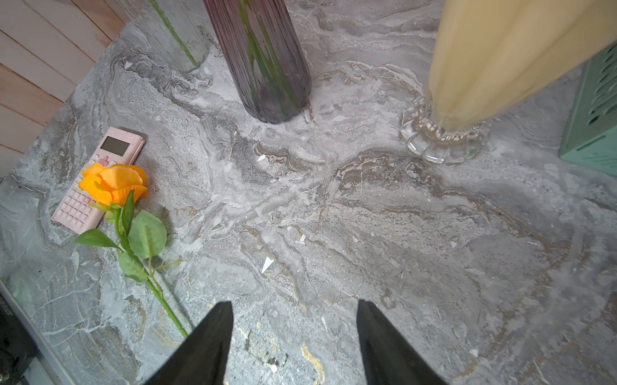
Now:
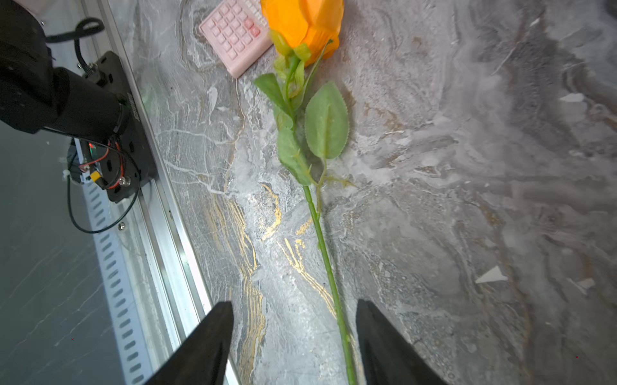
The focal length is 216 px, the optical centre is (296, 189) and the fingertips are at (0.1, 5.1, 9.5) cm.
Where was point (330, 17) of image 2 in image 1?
[128, 179]
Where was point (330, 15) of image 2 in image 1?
[127, 178]
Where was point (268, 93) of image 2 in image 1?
[88, 243]
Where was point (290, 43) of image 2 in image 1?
[106, 203]
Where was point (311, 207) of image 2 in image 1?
[156, 293]
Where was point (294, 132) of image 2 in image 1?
[128, 252]
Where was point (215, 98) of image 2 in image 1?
[78, 259]
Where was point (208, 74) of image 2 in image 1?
[68, 245]
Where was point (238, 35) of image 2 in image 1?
[81, 210]
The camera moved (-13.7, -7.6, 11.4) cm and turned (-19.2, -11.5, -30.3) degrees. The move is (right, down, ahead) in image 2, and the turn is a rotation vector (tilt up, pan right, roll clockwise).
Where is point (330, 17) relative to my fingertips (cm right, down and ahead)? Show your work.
Same point in image 1: (128, 179)
Lens distortion: small
Corrected for the turn = (128, 179) rotated by (19.2, 11.5, 30.3) degrees = (216, 35)
Disparity in x = 216 - 330 = -114 px
Pixels from centre = 216 - 296 = -80 px
Depth = (focal length * move right - pixels from centre * move ahead) / disparity = (216 * (-13.7) - (-80) * 11.4) / (-114) = (-2959.2 - (-912)) / (-114) = -2047.2 / (-114) = 18.0 cm
Right of the camera ≈ 2.8 cm
Down from the camera ≈ -13.4 cm
Offset = (right, down, depth) - fingertips = (2.8, -13.4, 18.0) - (0.1, 5.1, 9.5) = (2.7, -18.5, 8.5) cm
Between the fingers? no
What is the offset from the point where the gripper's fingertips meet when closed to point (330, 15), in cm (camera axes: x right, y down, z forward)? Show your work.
Same point in image 1: (127, 178)
Lens distortion: small
Corrected for the turn = (127, 178) rotated by (19.2, 11.5, 30.3) degrees = (216, 33)
Disparity in x = 216 - 330 = -114 px
Pixels from centre = 216 - 296 = -80 px
Depth = (focal length * move right - pixels from centre * move ahead) / disparity = (216 * (-13.7) - (-80) * 11.4) / (-114) = (-2959.2 - (-912)) / (-114) = -2047.2 / (-114) = 18.0 cm
Right of the camera ≈ 2.9 cm
Down from the camera ≈ -13.6 cm
Offset = (right, down, depth) - fingertips = (2.9, -13.6, 18.0) - (0.1, 5.1, 9.5) = (2.8, -18.7, 8.5) cm
Between the fingers? no
